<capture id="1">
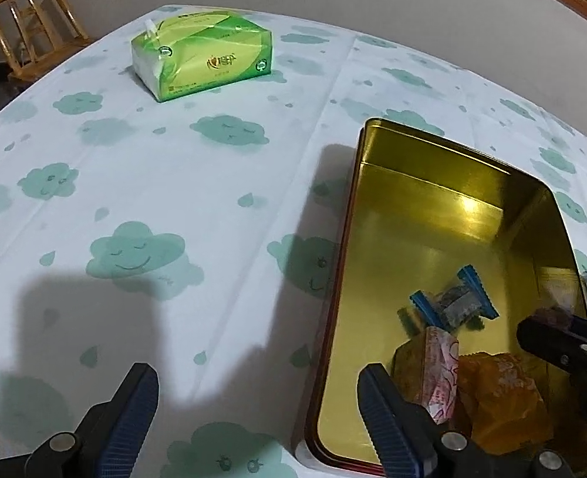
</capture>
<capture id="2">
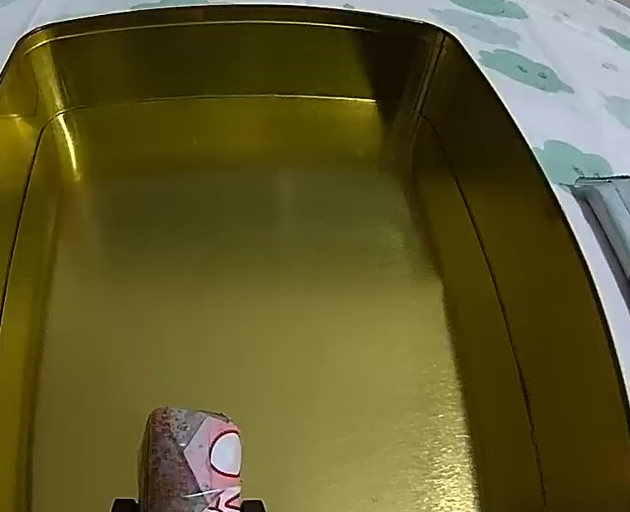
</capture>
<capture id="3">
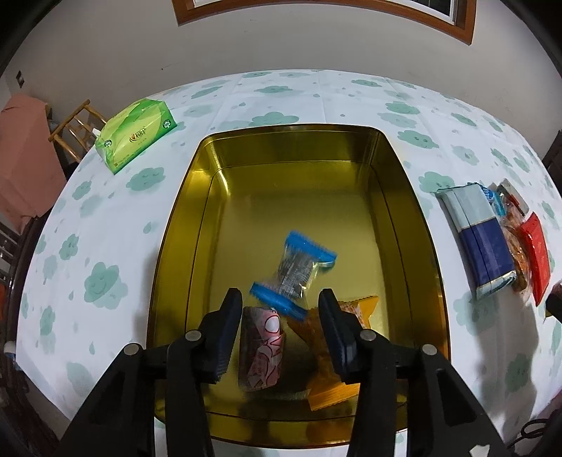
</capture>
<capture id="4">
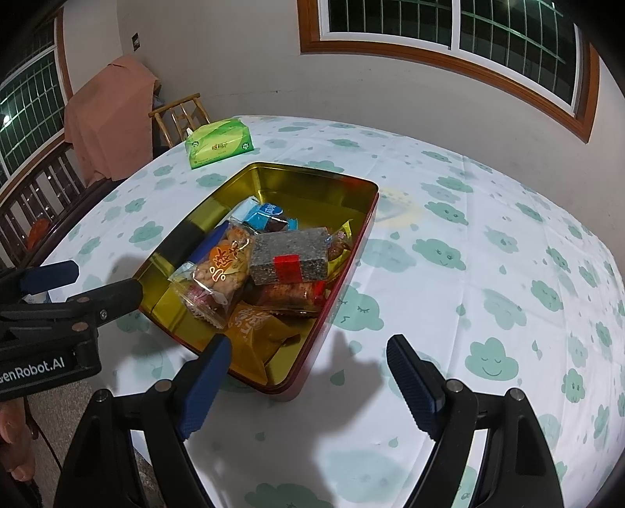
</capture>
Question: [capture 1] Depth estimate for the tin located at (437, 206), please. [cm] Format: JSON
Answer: {"estimate_cm": 28.0}

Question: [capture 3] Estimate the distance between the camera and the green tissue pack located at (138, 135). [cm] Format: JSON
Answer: {"estimate_cm": 25.0}

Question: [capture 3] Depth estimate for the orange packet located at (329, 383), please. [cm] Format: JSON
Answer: {"estimate_cm": 10.1}

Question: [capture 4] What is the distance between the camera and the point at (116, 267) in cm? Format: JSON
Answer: {"estimate_cm": 25.8}

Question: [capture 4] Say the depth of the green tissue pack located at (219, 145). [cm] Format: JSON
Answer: {"estimate_cm": 39.4}

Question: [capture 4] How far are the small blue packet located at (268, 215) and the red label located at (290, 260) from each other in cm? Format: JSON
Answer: {"estimate_cm": 7.2}

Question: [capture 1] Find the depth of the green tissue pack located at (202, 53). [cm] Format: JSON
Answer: {"estimate_cm": 31.8}

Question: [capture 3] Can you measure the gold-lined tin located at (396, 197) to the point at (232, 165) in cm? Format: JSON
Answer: {"estimate_cm": 16.2}

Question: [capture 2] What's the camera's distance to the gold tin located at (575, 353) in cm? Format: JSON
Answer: {"estimate_cm": 13.3}

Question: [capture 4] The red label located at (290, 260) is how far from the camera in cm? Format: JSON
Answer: {"estimate_cm": 16.9}

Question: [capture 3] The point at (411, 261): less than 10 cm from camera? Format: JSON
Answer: {"estimate": false}

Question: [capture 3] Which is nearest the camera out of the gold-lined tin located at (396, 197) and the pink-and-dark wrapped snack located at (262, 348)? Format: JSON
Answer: {"estimate": "pink-and-dark wrapped snack"}

